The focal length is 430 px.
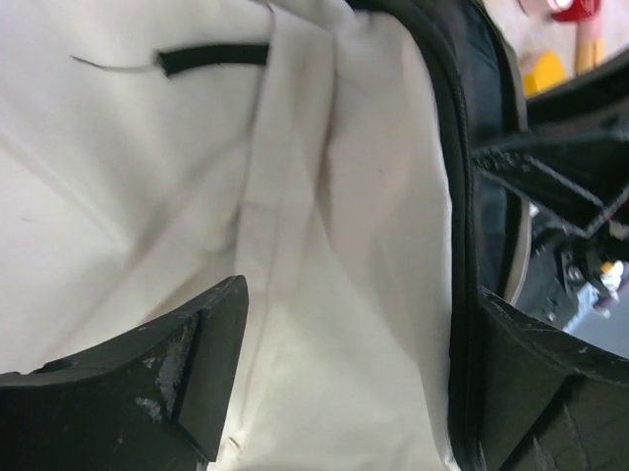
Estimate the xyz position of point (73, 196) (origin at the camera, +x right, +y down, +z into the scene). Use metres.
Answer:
(-0.095, -0.015, 0.175)

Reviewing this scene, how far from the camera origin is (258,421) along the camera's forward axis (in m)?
0.23

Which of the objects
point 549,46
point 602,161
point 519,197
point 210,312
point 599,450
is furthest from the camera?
point 549,46

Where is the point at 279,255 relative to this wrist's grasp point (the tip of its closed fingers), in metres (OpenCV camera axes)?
(-0.029, -0.009, 0.069)

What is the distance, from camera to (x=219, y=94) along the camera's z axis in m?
0.20

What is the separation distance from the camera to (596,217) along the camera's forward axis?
211mm

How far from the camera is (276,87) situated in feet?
0.68

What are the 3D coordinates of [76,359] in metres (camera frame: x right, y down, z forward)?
(-0.044, 0.023, 0.082)

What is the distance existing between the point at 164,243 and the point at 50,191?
0.05 metres

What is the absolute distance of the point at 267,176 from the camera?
212mm

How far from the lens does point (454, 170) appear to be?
0.406ft

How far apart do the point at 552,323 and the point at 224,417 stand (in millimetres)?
413

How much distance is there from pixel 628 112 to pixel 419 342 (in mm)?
140

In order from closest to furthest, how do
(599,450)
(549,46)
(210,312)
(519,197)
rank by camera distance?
1. (599,450)
2. (210,312)
3. (519,197)
4. (549,46)

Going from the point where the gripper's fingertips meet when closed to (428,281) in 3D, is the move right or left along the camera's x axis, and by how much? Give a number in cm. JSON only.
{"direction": "right", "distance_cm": 2.4}

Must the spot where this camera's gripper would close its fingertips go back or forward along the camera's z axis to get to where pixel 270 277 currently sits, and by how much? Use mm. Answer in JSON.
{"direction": "forward", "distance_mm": 69}

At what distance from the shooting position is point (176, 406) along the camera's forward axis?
9.3cm

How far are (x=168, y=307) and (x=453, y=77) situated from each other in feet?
0.50

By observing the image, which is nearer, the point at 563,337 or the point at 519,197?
the point at 563,337

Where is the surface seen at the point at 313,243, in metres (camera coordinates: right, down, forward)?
(0.000, 0.004, 0.220)

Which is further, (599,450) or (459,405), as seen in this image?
(459,405)

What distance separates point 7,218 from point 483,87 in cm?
21.1

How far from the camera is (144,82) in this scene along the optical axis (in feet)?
0.60

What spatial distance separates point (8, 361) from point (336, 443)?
158mm

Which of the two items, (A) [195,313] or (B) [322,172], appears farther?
(B) [322,172]

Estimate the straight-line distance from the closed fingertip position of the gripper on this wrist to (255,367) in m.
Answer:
0.10

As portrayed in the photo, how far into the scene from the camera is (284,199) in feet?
0.70
